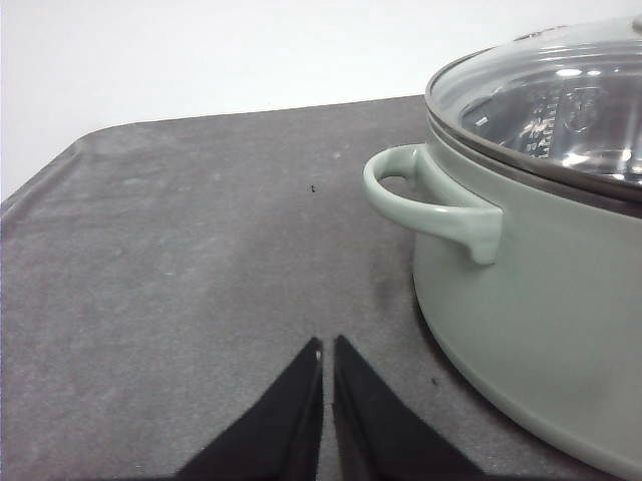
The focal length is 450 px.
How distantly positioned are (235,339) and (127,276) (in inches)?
5.19

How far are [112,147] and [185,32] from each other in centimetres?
19.6

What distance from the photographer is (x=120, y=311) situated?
13.44 inches

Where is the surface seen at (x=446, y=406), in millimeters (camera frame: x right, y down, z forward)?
(61, 90, 247)

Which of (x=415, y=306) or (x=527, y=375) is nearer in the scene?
(x=527, y=375)

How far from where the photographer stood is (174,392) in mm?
272

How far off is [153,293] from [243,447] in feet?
1.008

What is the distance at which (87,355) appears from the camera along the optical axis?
0.306 metres

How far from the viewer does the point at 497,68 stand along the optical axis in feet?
0.914

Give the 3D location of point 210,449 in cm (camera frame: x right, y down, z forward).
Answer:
(-2.0, 3.5, 7.6)

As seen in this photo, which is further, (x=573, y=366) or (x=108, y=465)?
(x=108, y=465)

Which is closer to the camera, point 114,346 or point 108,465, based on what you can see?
point 108,465

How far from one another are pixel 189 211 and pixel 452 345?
1.055 feet

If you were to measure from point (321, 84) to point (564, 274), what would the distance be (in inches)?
24.03

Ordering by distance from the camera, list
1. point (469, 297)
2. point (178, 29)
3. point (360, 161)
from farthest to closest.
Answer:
point (178, 29)
point (360, 161)
point (469, 297)

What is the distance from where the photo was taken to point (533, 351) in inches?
7.17

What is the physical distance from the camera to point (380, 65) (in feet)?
2.273

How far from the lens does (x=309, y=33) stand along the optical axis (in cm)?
66.5

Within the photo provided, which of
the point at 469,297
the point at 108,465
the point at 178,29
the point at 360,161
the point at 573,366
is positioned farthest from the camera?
the point at 178,29

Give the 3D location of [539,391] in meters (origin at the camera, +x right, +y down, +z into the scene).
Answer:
(0.085, 0.063, 0.189)

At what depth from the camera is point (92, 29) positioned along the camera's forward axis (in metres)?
0.655

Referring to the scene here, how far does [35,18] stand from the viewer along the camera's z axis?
0.643m

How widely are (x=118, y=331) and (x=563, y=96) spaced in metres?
0.343
